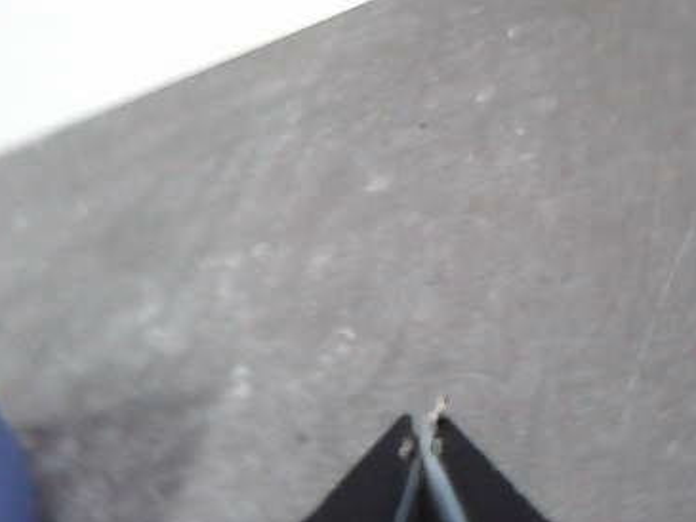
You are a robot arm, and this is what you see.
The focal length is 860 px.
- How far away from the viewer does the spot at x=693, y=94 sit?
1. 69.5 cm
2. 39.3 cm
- 2.
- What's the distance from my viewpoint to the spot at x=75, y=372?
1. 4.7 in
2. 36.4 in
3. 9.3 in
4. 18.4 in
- 4.
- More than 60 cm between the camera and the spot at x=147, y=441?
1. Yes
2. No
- 2.
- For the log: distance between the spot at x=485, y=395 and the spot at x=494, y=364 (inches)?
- 0.6 in
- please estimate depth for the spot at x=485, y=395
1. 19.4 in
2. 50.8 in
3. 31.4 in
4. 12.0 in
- 4.
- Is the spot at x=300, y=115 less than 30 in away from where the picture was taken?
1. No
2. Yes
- 2.
